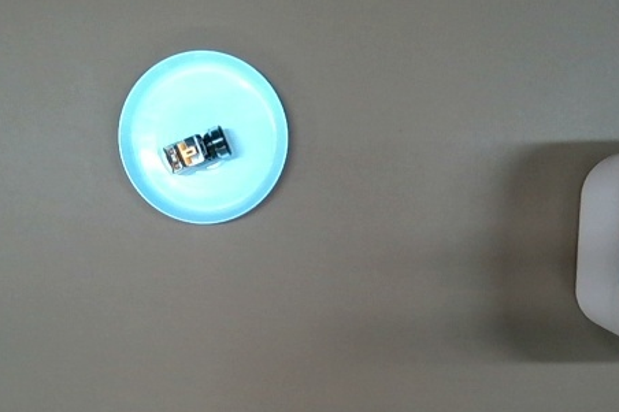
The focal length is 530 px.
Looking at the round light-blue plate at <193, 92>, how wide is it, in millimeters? To fit around the round light-blue plate at <193, 92>, the fingers should spread 183 mm.
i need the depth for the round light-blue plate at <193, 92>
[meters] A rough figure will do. The round light-blue plate at <193, 92> lies at roughly 0.58 m from the camera.
